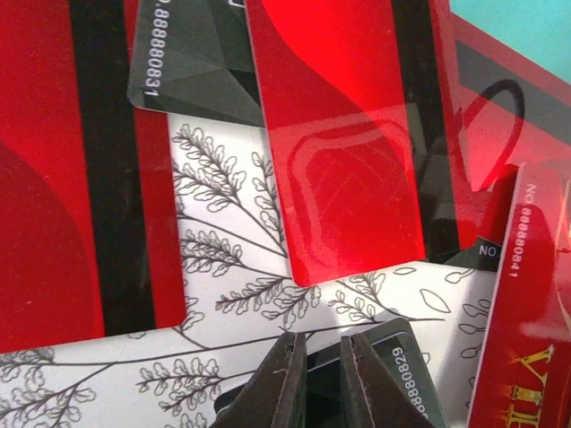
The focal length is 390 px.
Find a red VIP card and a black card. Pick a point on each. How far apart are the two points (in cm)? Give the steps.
Red VIP card: pixel (544, 385), depth ≈ 11.7 cm
Black card: pixel (191, 74), depth ≈ 8.8 cm
Offset across the image ≈ 12.9 cm
Depth offset = 11.7 - 8.8 = 2.9 cm
Distance = sqrt(offset across the image^2 + depth offset^2) = sqrt(12.9^2 + 2.9^2) = 13.2 cm
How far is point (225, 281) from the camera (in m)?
0.094
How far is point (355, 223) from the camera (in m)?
0.100
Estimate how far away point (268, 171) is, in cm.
9.6
